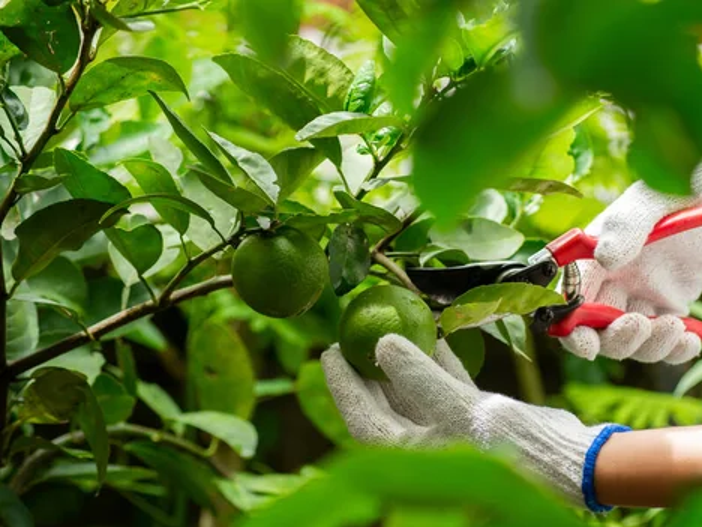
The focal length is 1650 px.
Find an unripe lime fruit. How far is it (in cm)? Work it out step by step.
Pixel: (381, 323)
Opposite edges: (341, 344), (428, 308)
Size in pixels = √((428 - 341)² + (344 - 308)²) = 94 px
Actual size ≈ 5.7 cm
Depth = focal length × actual size / size in pixels = 1650 × 5.7 / 94 = 100.1 cm
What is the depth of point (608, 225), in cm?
111.9
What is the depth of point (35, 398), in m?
1.090
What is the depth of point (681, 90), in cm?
52.6
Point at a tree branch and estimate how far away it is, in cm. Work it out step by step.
Pixel: (111, 326)
Opposite edges: (3, 374), (228, 275)
Size in pixels = √((228 - 3)² + (374 - 275)²) = 246 px
Actual size ≈ 16.0 cm
Depth = focal length × actual size / size in pixels = 1650 × 16.0 / 246 = 107.3 cm
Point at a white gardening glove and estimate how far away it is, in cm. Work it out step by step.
Pixel: (464, 416)
Opposite edges: (323, 365), (593, 458)
Size in pixels = √((593 - 323)² + (458 - 365)²) = 286 px
Actual size ≈ 17.1 cm
Depth = focal length × actual size / size in pixels = 1650 × 17.1 / 286 = 98.7 cm
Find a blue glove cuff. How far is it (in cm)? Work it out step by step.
Pixel: (593, 464)
Opposite edges: (588, 508), (606, 425)
Size in pixels = √((606 - 588)² + (508 - 425)²) = 85 px
Actual size ≈ 5.0 cm
Depth = focal length × actual size / size in pixels = 1650 × 5.0 / 85 = 97.1 cm
